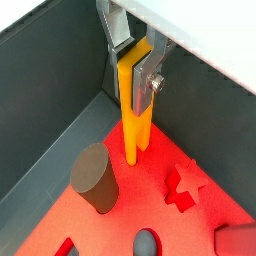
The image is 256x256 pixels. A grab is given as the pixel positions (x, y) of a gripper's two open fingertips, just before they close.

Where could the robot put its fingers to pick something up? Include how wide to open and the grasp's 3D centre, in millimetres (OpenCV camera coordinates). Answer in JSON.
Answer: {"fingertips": [[166, 163], [200, 215]], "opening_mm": 58, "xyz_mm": [69, 55, 189]}

